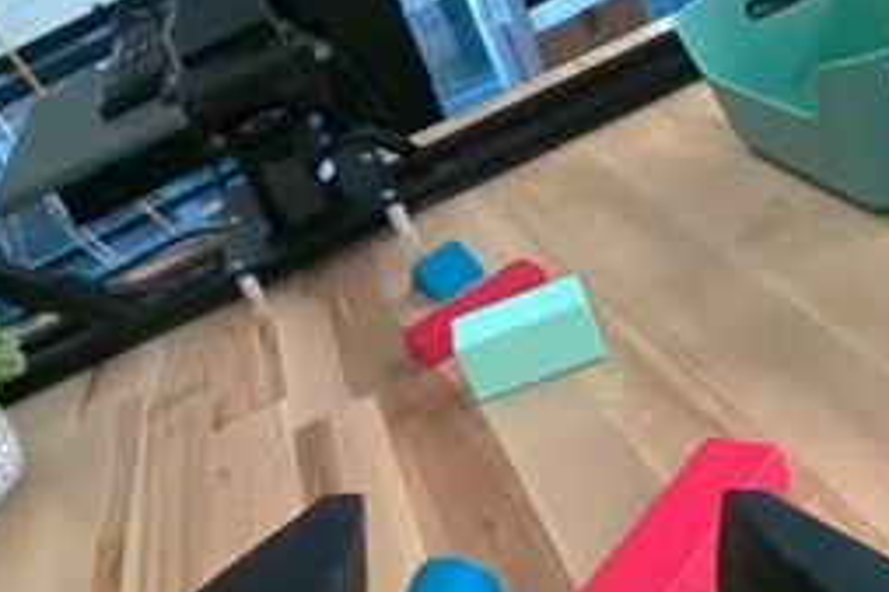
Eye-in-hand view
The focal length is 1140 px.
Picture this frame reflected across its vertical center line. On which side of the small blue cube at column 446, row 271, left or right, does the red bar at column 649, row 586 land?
Left
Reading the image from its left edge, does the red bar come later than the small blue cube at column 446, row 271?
Yes
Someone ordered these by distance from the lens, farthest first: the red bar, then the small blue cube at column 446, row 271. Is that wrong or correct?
Wrong
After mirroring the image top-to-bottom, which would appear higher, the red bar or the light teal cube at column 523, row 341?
The red bar
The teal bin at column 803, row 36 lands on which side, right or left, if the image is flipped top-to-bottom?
Right
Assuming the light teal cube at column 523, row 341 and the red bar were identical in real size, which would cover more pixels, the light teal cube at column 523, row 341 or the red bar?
The red bar
